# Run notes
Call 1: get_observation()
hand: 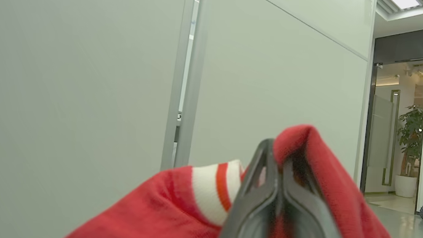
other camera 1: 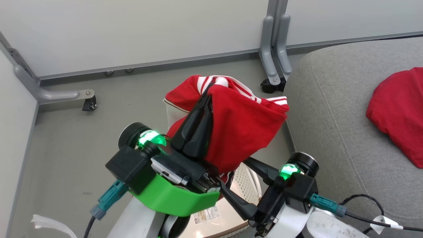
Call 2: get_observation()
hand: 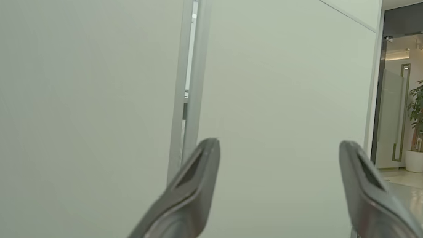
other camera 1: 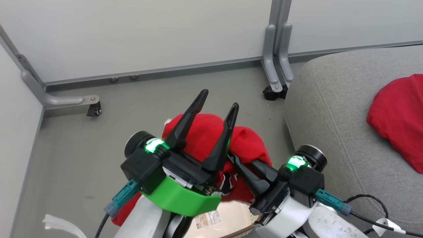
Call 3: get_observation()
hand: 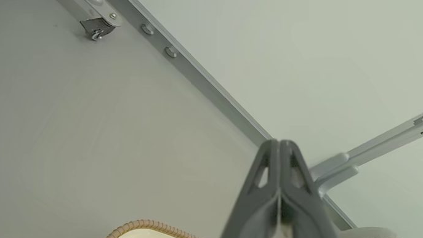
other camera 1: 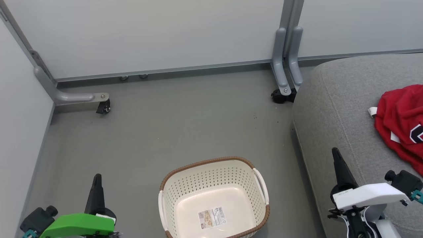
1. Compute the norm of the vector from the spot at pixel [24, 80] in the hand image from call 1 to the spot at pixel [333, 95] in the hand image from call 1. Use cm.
About 111.7 centimeters
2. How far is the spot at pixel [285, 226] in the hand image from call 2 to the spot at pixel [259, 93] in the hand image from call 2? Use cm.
About 53.3 centimeters
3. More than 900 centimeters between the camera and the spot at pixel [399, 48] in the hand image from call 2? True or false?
False
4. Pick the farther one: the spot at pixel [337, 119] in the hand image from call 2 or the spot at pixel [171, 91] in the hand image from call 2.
The spot at pixel [337, 119] in the hand image from call 2
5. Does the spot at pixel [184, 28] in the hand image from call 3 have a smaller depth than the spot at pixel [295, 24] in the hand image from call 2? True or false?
True
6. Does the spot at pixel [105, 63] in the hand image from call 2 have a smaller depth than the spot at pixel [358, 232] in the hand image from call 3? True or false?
False
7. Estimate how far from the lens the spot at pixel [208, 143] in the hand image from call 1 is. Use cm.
About 94.6 centimeters
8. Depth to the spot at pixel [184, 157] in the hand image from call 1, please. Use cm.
About 89.7 centimeters
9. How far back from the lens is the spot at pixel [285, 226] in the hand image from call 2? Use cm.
About 113.5 centimeters
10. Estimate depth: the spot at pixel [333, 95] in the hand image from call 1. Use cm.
About 130.8 centimeters
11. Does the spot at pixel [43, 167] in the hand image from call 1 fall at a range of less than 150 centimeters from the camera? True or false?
True
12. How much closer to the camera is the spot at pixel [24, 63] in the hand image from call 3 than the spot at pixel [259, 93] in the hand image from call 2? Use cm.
42.2 centimeters
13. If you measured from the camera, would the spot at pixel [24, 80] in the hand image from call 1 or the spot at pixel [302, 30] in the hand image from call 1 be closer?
The spot at pixel [24, 80] in the hand image from call 1
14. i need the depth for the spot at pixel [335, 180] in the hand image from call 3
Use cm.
About 95.2 centimeters
